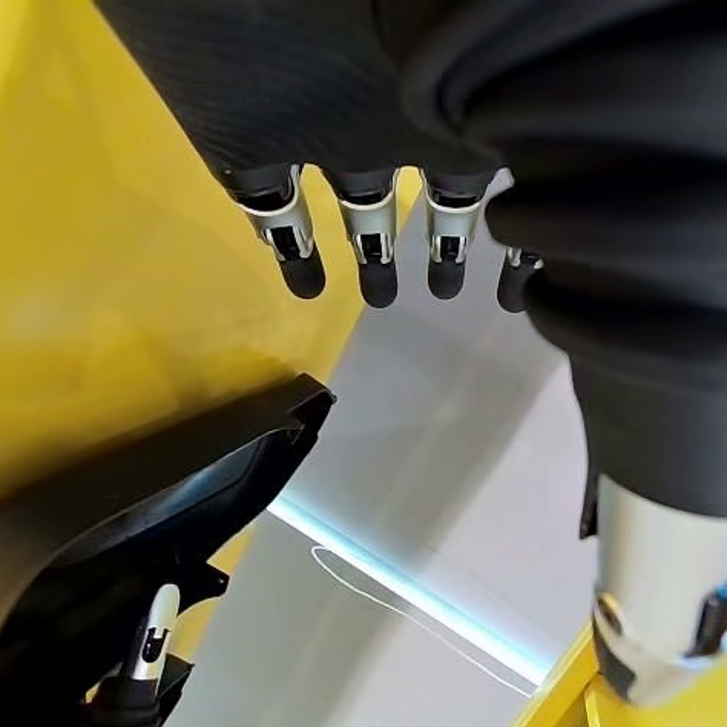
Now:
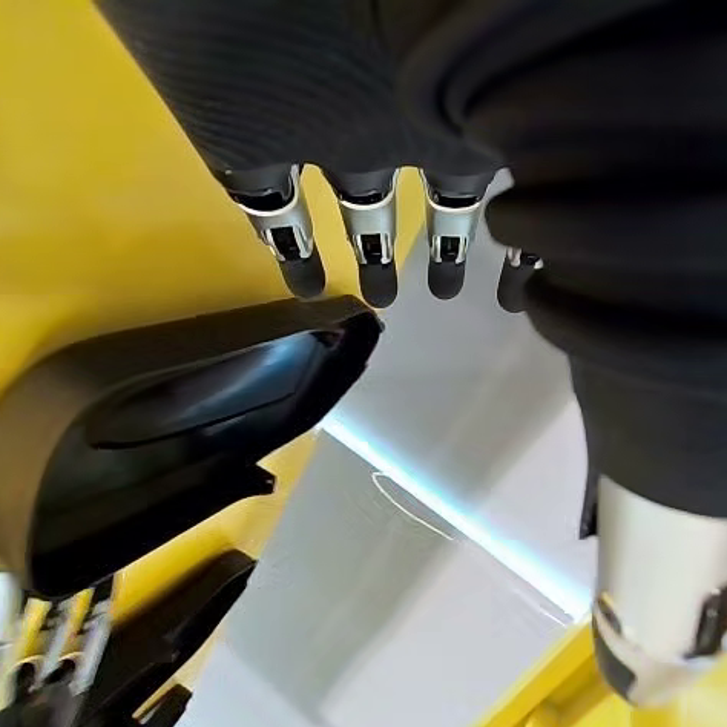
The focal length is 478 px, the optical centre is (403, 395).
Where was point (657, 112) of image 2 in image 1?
on the gripper
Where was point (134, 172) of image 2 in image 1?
[105, 286]
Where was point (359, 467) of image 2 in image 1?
[298, 541]
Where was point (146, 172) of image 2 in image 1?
[116, 285]
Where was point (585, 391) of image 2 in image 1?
on the gripper
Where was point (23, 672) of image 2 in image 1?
out of view
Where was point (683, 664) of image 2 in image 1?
on the gripper
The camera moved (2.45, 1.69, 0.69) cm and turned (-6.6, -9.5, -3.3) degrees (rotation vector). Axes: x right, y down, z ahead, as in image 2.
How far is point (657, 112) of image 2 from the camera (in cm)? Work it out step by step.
In image 1: it moves with the camera, so can't triangulate
Estimated depth ≈ 4.3 cm
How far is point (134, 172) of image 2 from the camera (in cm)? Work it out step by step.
In image 1: (105, 286)
Lens distortion: small
Without the rotation = (105, 286) rotated by (6.6, 9.5, 3.3) degrees = (206, 224)
Disparity in x = 206 − 134 = 72 px
Pixels from centre = 206 − 403 = -197 px
Depth = (focal length × move right − pixels from centre × move ahead) / disparity = (478 × 2.45 − (-197) × 0.69) / 72 = (1171.1 − (-135.93)) / 72 = 1307.03 / 72 = 18.2 cm
